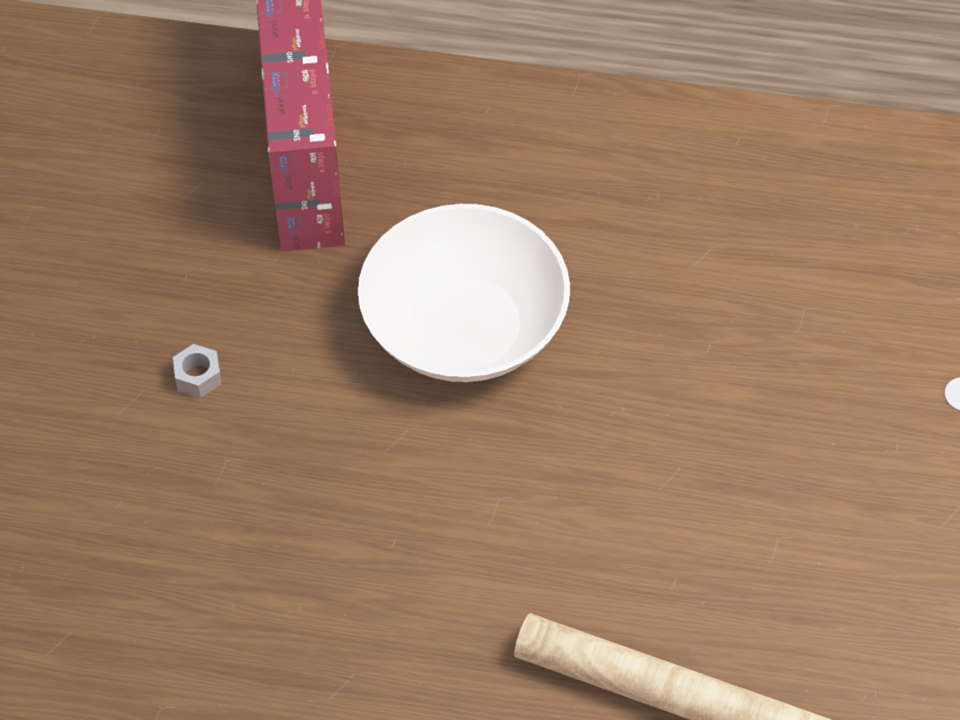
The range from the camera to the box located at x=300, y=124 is 4.7 feet.
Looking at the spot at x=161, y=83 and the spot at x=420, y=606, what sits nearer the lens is the spot at x=420, y=606.
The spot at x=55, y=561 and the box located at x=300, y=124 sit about 0.9 feet from each other.
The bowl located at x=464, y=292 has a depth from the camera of 4.8 feet.
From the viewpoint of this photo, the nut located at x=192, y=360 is 4.8 feet away.
